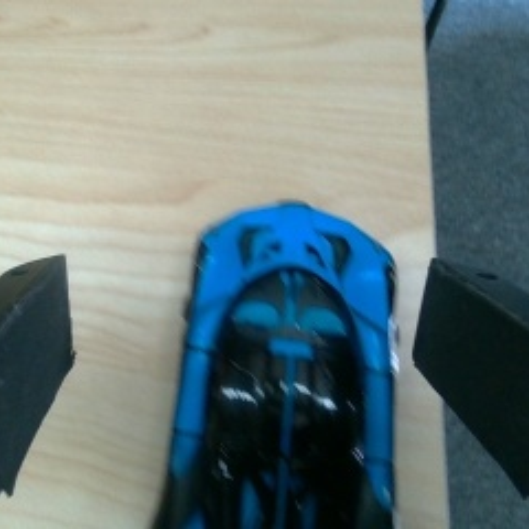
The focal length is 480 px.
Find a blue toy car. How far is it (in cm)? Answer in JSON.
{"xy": [283, 446], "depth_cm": 12.7}
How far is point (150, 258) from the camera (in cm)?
18.9
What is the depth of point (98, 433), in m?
0.16
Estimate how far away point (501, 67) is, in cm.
102.2
